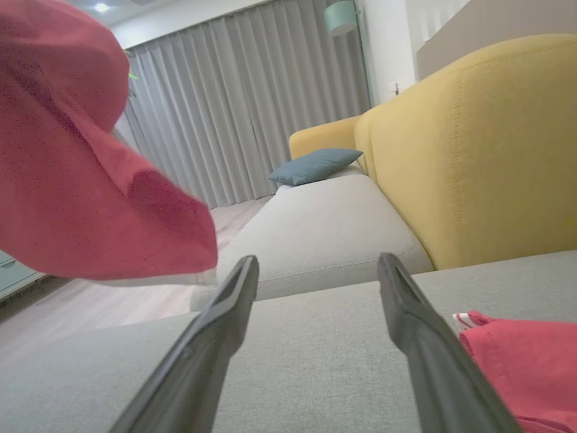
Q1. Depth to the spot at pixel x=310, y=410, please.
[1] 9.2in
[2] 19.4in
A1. [1] 9.2in

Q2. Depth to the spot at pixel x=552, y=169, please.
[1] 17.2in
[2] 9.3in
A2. [1] 17.2in

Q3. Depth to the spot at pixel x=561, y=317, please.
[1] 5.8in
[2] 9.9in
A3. [2] 9.9in

